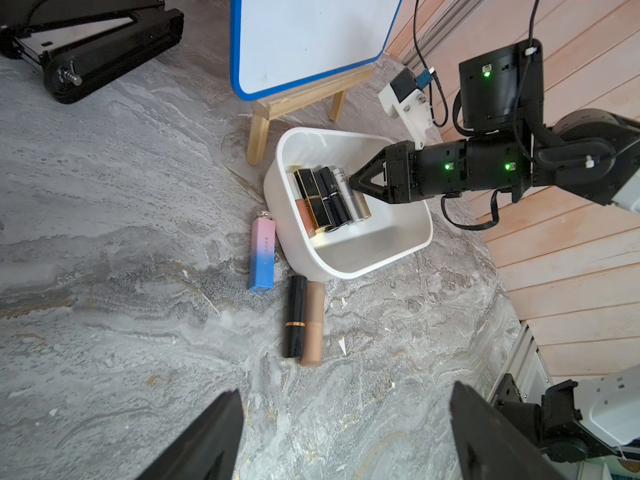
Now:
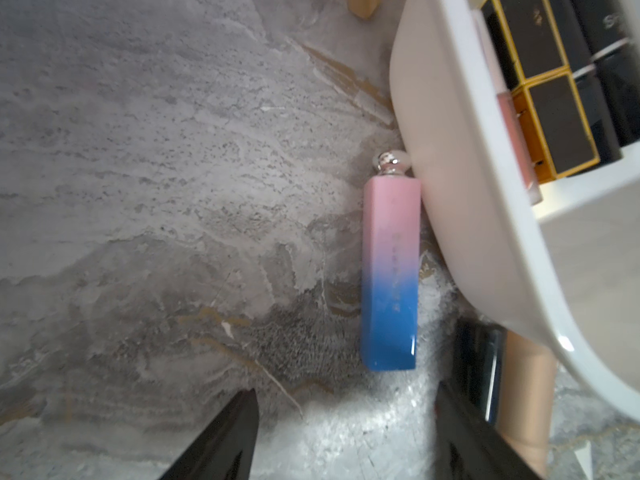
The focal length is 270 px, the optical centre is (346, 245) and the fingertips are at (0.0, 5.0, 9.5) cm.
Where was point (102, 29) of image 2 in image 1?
[137, 141]
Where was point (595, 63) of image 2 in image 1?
[330, 196]
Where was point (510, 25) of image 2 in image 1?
[302, 180]
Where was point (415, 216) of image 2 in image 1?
[273, 234]
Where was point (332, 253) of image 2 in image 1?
[237, 247]
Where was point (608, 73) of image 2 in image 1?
[334, 200]
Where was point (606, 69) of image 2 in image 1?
[333, 199]
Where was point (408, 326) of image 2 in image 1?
[270, 270]
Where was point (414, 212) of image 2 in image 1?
[273, 233]
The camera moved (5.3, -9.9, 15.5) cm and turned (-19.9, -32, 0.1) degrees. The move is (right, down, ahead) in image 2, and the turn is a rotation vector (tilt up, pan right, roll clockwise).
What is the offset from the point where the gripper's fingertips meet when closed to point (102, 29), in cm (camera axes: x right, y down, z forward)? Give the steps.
Match in image 1: (137, 141)
Lens distortion: small
Without the rotation = (137, 141) rotated by (19.9, 32, -0.1) degrees = (302, 54)
Shift in x = 302 - 102 = 200 px
Pixels from centre = 302 - 346 = -44 px
Depth = (focal length × move right - pixels from centre × move ahead) / shift = (270 × 5.3 - (-44) × 15.5) / 200 = (1431 - (-682)) / 200 = 2113 / 200 = 10.6 cm
Right of the camera ≈ -9.6 cm
Down from the camera ≈ -8.0 cm
Offset = (right, down, depth) - fingertips = (-9.6, -8.0, 10.6) - (0.0, 5.0, 9.5) = (-9.6, -13.0, 1.1) cm
If I closed now, would that point be between the fingertips? no
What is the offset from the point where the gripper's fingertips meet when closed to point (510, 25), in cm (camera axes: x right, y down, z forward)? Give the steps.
Match in image 1: (302, 180)
Lens distortion: small
Without the rotation = (302, 180) rotated by (19.9, 32, -0.1) degrees = (467, 54)
Shift in x = 467 - 510 = -43 px
Pixels from centre = 467 - 346 = 121 px
Depth = (focal length × move right - pixels from centre × move ahead) / shift = (270 × 5.3 - 121 × 15.5) / (-43) = (1431 - 1875.5) / (-43) = -444.5 / (-43) = 10.3 cm
Right of the camera ≈ 6.3 cm
Down from the camera ≈ -7.8 cm
Offset = (right, down, depth) - fingertips = (6.3, -7.8, 10.3) - (0.0, 5.0, 9.5) = (6.3, -12.8, 0.8) cm
If I closed now, would that point be between the fingertips? no
